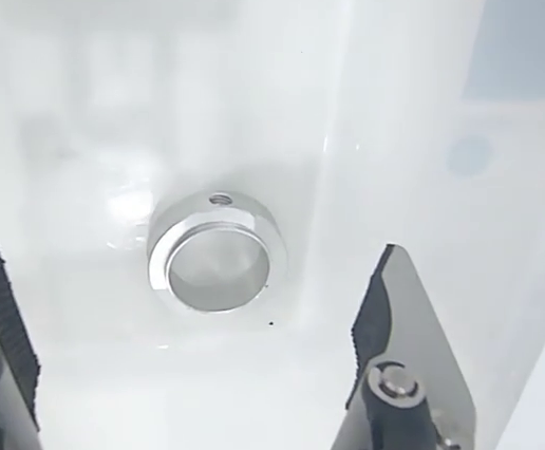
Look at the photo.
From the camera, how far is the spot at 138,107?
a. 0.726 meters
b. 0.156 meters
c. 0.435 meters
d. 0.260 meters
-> b
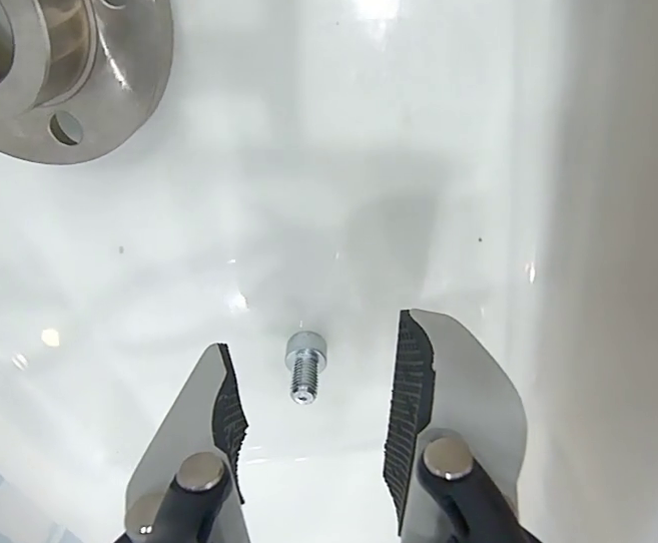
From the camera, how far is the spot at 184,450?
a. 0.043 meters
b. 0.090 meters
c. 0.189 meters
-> b
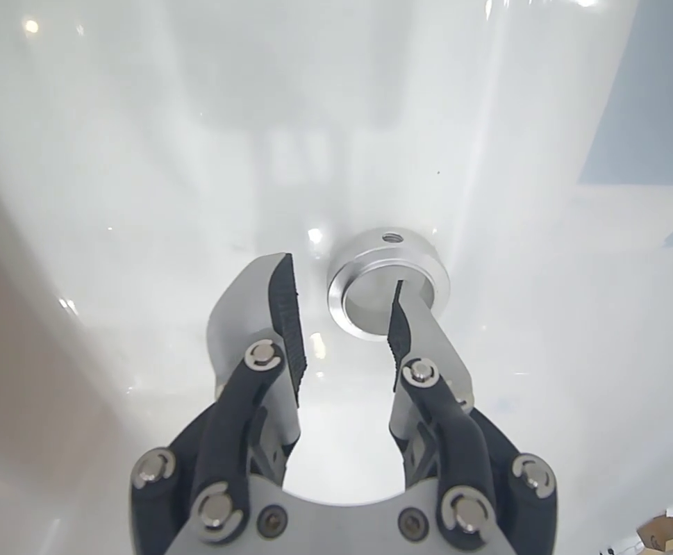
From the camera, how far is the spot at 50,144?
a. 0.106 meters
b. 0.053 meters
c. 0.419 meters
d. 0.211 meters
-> a
